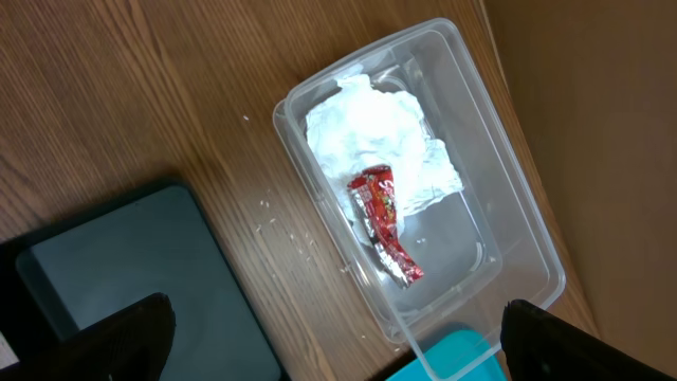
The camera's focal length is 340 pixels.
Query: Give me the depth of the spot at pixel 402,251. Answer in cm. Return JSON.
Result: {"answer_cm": 38.4}
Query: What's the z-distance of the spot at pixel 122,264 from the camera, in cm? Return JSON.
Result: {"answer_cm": 33.9}
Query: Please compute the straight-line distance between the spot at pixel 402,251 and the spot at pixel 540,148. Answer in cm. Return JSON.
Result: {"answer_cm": 26.1}
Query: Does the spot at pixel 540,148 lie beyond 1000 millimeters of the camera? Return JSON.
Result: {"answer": false}
